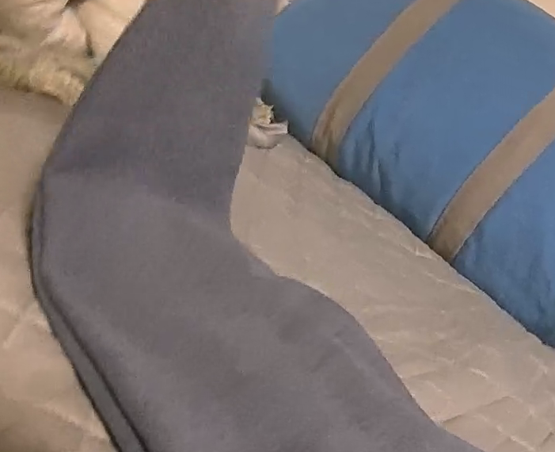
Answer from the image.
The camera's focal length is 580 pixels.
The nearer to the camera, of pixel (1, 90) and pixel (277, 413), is pixel (277, 413).
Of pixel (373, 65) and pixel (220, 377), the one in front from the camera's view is pixel (220, 377).
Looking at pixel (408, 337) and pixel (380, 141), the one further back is pixel (380, 141).
